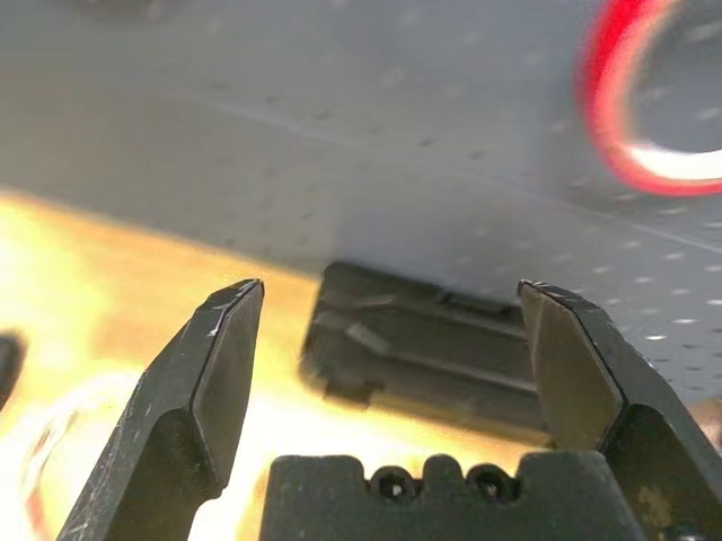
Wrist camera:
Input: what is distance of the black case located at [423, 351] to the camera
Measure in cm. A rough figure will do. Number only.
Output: 26
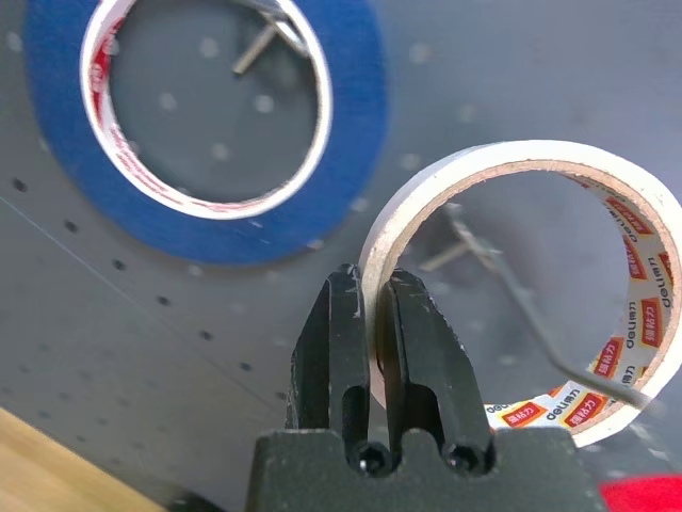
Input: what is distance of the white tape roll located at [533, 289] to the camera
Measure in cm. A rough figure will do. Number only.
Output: 17
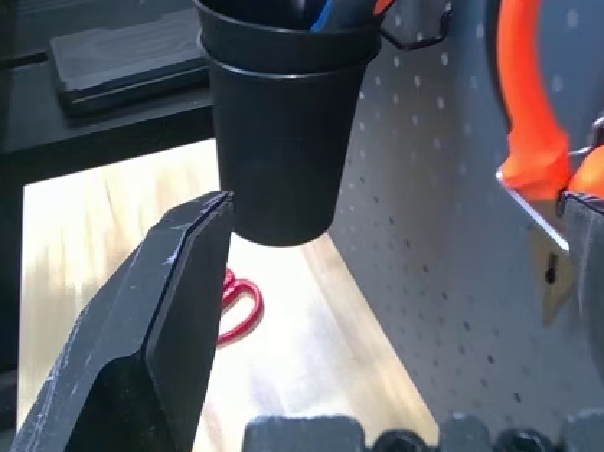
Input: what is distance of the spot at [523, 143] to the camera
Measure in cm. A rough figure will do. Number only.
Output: 16
